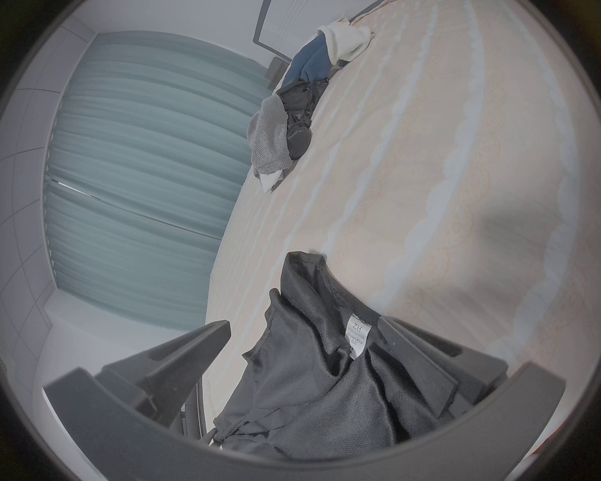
From this vantage point, how far off is the spot at pixel <199, 287> (mm)?
1683
From this vantage point, how far off is the spot at pixel <440, 166> (mm)?
82
From this vantage point, how far off is the spot at pixel <382, 112> (mm)?
139
